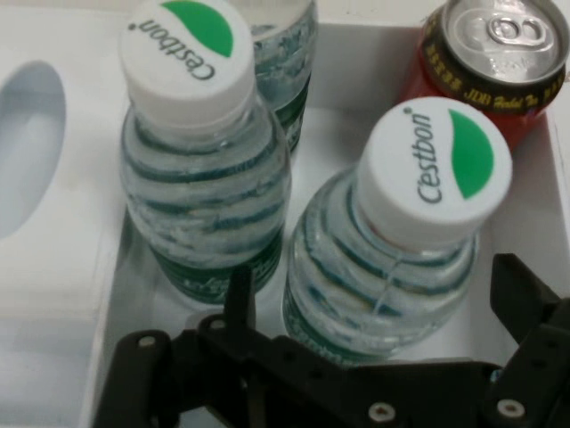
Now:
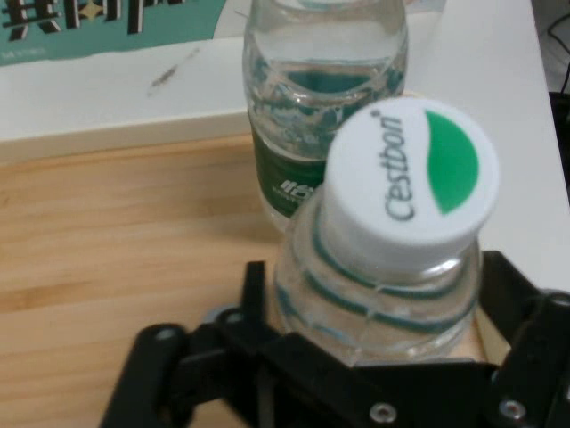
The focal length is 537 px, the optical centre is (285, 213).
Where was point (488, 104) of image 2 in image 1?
out of view
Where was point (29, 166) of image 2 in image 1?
out of view
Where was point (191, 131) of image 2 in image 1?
out of view
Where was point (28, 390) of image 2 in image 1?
out of view
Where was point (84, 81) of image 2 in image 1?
out of view
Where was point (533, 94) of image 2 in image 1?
out of view
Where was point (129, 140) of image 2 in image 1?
out of view
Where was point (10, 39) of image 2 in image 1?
out of view
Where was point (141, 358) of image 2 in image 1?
on the gripper
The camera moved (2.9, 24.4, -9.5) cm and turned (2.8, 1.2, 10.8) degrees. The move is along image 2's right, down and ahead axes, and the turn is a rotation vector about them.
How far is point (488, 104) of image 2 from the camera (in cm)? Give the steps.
Match in image 1: out of view, so can't triangulate
Estimated depth ~ 33.3 cm
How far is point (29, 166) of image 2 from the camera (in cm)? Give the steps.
Match in image 1: out of view, so can't triangulate
Estimated depth ~ 31.2 cm
